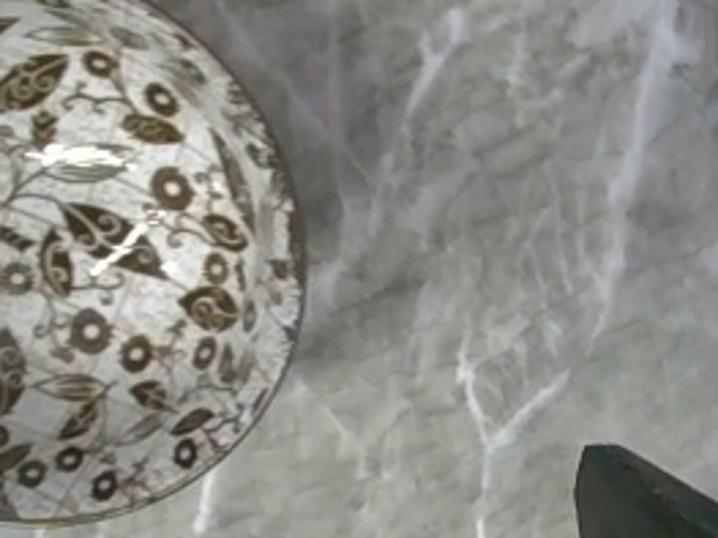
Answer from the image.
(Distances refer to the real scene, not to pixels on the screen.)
The direct distance between the point at 642,154 and the point at 500,47 works out to 45 mm.
Measured in 3D, the distance from the point at 536,42 to the point at 438,528 is 133 mm.
The camera sees the point at 277,531 at a depth of 296 mm.
Looking through the camera, the point at 500,47 is about 262 mm away.
The z-distance from the camera to the point at 241,192 is 238 mm.
